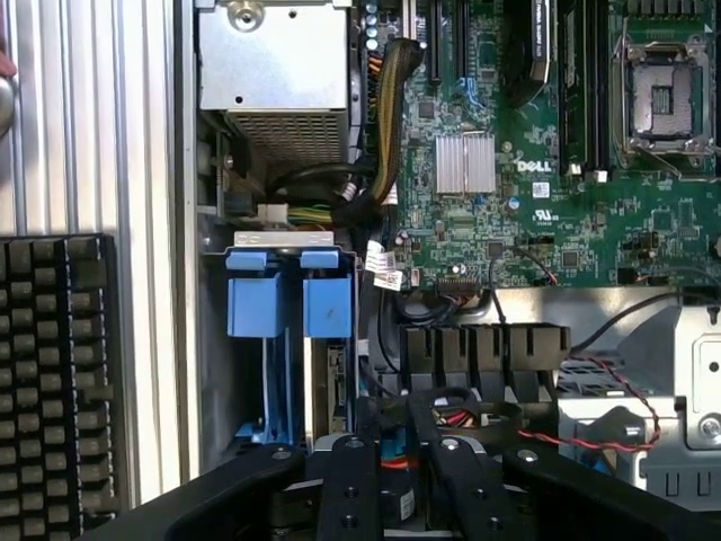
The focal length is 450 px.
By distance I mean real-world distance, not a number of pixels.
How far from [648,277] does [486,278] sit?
0.128m

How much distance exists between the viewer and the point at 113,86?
0.356 metres

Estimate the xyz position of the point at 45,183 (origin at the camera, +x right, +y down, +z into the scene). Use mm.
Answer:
(-254, -75, 355)

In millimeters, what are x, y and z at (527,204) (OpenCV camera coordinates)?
(129, -55, 341)

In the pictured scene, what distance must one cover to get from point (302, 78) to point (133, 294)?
25.4 cm

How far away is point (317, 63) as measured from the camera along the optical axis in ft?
0.619

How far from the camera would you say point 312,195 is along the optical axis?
347 mm

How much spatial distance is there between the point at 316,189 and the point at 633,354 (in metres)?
0.256

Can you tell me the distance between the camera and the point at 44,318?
0.323m

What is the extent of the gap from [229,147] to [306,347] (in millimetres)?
108

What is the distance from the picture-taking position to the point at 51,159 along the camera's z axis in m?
0.355

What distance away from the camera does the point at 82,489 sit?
0.326m

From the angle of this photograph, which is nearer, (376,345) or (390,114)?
(390,114)

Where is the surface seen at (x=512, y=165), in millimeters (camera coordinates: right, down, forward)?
(117, -85, 340)

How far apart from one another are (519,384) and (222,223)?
0.191 metres

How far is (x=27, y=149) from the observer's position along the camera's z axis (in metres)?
0.354

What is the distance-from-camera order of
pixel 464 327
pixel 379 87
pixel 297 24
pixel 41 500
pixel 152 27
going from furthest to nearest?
pixel 152 27 > pixel 41 500 > pixel 464 327 > pixel 379 87 > pixel 297 24

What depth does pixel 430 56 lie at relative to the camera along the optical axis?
1.091ft

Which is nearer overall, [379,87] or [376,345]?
[379,87]

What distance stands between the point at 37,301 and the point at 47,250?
0.037m

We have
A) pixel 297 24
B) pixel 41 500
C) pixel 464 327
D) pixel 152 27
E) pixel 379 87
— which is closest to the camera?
pixel 297 24

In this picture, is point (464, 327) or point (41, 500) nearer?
point (464, 327)

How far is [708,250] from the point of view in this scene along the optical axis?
0.345 meters
